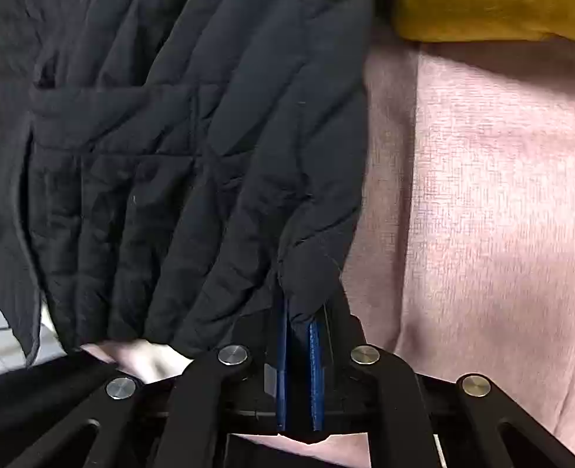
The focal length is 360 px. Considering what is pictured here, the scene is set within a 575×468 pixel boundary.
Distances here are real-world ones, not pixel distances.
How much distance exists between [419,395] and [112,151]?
0.526 feet

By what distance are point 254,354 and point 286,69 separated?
0.301ft

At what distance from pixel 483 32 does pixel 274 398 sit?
147mm

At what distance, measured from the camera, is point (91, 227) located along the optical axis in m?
0.171

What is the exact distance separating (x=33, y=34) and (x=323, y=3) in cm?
24.6

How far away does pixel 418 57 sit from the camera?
151mm

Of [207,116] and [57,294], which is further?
[57,294]

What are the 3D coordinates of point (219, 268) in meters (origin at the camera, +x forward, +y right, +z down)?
(0.144, -0.027, 0.014)

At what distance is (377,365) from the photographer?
7.5 centimetres

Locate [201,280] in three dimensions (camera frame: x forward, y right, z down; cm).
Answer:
(15.4, -3.8, 2.1)

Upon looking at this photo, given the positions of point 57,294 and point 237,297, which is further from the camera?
point 57,294

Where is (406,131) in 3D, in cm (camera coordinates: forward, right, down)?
(16.1, 5.7, -4.8)

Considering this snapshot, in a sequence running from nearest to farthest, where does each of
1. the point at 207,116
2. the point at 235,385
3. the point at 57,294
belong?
the point at 235,385 → the point at 207,116 → the point at 57,294

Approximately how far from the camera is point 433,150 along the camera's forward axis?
154mm

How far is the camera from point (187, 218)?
5.86 inches

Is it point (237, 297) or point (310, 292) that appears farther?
point (237, 297)

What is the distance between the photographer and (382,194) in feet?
0.558

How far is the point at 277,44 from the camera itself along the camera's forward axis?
115 millimetres

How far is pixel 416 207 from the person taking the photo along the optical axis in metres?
0.161

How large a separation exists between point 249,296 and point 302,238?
4.5cm

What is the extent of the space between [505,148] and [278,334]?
0.128 metres

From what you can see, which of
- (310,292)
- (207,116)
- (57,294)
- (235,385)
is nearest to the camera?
(235,385)

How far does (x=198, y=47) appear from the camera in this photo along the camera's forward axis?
132 mm
